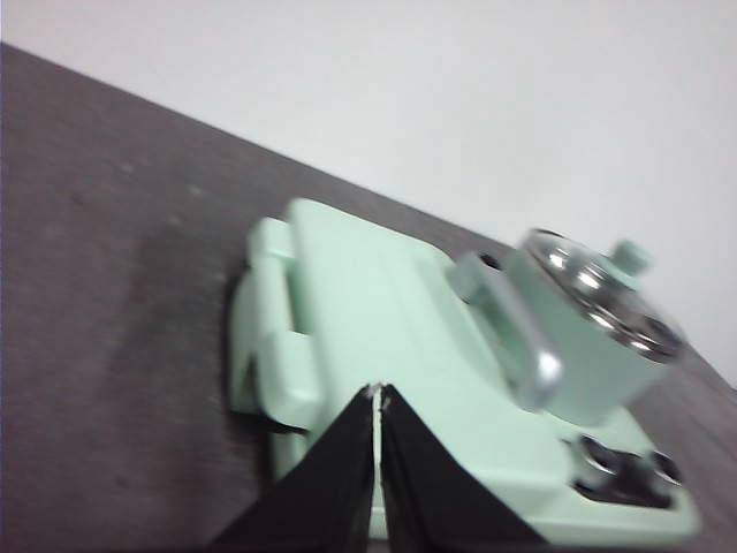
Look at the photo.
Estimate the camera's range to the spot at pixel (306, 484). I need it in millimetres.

80 mm

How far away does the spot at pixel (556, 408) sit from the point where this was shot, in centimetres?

41.3 cm

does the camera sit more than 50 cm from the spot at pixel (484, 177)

Yes

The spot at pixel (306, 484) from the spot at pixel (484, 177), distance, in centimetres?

81.5 cm

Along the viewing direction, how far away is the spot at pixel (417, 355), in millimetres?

321 mm

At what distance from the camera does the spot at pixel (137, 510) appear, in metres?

0.253 m

